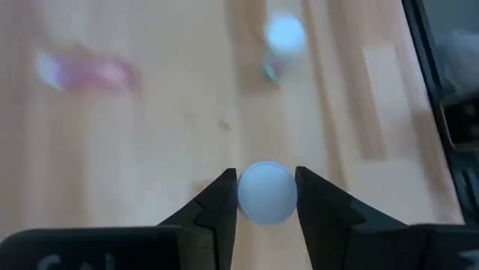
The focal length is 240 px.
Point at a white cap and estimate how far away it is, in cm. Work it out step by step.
Pixel: (266, 196)
Edges: (267, 161), (267, 224)
Size in the image = 224 - 161 = 63 px
Real size ≈ 2.6 cm
Distance = focal length × real size / size in the image = 240 × 2.6 / 63 = 9.9 cm
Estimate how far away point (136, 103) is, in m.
0.223
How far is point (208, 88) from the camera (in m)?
0.228
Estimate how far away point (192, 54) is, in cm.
23.4
